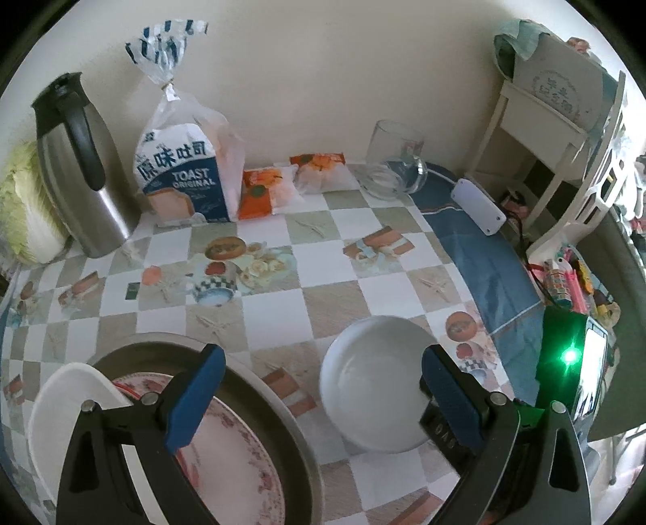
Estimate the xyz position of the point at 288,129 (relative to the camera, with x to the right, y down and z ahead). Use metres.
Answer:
(-0.058, -0.253, 0.369)

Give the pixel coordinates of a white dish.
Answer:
(69, 404)

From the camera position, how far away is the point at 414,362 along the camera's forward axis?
0.625 feet

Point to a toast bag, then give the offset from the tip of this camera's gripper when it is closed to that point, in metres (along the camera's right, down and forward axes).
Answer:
[186, 174], offset (-0.154, -0.152, 0.104)

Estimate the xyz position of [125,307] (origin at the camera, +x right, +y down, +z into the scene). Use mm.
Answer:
(-235, 36, 227)

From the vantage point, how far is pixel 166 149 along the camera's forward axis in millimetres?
205

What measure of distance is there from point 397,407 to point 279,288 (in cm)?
17.1

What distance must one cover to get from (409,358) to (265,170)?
302 mm

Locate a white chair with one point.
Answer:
(586, 194)

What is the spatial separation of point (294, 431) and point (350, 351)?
3.17 inches

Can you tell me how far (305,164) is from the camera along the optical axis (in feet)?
1.16

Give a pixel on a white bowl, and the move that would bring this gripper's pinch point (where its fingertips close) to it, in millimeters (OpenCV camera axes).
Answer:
(376,380), offset (45, 50, 58)

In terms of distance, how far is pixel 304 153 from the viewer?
416mm

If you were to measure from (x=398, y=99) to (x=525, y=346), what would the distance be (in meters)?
0.46

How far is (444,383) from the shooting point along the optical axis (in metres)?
0.08

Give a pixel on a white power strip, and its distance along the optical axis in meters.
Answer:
[479, 206], 0.374 meters

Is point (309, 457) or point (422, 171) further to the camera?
point (422, 171)

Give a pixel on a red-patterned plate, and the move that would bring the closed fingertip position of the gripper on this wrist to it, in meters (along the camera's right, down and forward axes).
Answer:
[238,456], offset (-0.063, 0.103, 0.014)

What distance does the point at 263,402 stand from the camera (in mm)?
149

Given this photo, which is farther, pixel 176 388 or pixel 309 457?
pixel 309 457

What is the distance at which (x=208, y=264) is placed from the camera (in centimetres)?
27.6

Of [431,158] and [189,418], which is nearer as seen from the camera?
[189,418]

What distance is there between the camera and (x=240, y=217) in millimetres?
314
